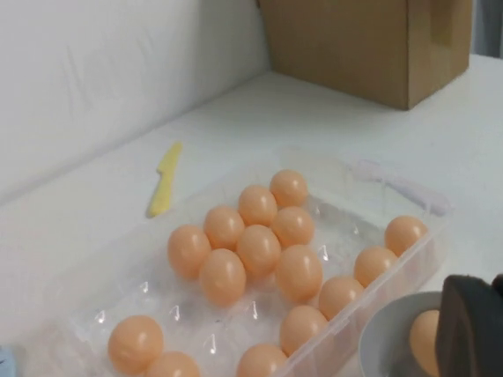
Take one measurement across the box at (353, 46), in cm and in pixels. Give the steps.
True size ≈ 31.6 cm
Endpoints: (269, 46), (469, 46)
Size in the image = 469 - 269 = 200 px
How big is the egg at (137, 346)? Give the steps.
True size ≈ 4.2 cm
Endpoints: (116, 326), (152, 360)
Size in the image = sqrt((152 - 116)^2 + (360 - 326)^2) = 50 px
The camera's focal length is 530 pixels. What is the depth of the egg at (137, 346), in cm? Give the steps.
Depth = focal length * true size / size in the image = 530 * 4.2 / 50 = 44.5 cm
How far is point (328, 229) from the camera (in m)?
0.554
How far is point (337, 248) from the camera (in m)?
0.526
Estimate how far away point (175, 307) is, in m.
0.489
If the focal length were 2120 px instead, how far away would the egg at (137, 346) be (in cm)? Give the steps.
Depth = focal length * true size / size in the image = 2120 * 4.2 / 50 = 178.1 cm
